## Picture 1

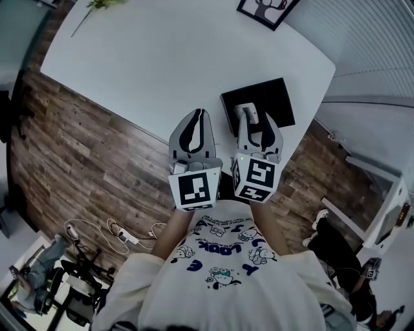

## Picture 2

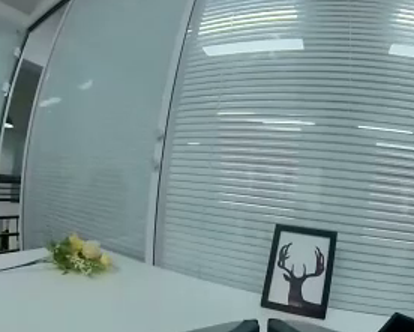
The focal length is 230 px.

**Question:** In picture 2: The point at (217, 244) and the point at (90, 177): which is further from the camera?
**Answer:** the point at (90, 177)

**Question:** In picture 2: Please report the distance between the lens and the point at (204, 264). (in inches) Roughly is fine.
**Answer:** 26 in

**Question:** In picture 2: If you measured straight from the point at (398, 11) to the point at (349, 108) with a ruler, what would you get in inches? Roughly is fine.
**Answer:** 15 in

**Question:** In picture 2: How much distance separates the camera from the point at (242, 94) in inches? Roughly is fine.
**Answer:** 27 in

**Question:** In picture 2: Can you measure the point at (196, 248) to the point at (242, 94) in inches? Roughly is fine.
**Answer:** 20 in

